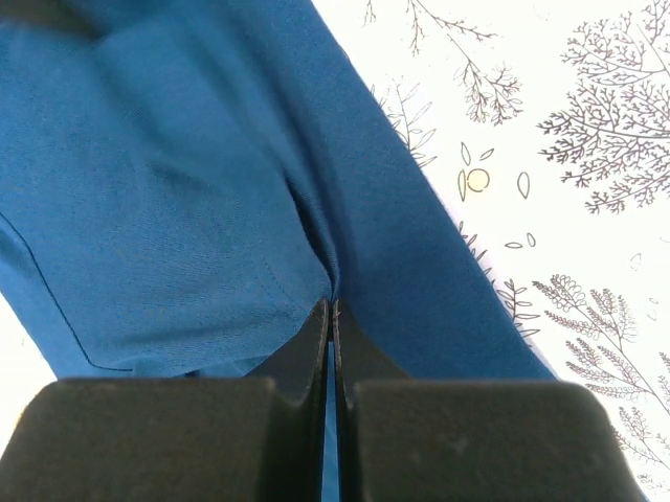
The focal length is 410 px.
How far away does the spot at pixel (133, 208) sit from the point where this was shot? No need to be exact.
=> 0.18 meters.
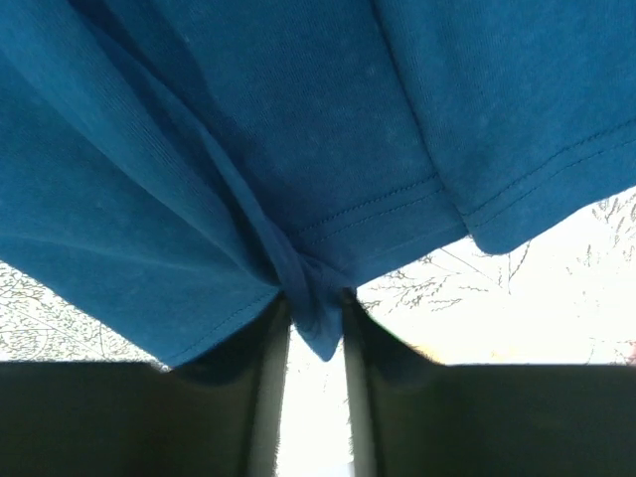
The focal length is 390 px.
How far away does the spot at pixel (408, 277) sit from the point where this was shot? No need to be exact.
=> 0.17 meters.
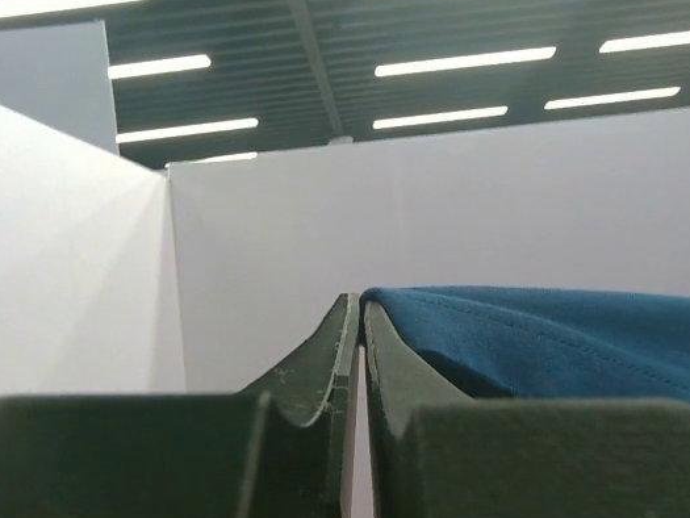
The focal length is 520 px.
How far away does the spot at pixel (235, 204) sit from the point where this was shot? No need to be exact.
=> 0.70 meters.
